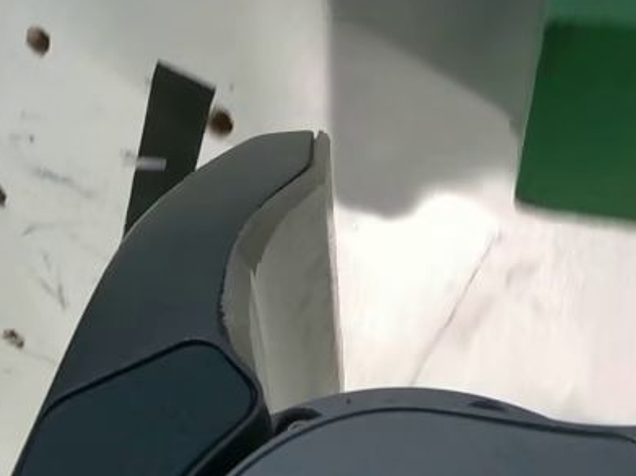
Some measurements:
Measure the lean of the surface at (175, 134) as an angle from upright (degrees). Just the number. 90
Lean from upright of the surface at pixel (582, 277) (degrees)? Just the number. 90
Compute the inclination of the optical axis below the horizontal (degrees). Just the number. 56
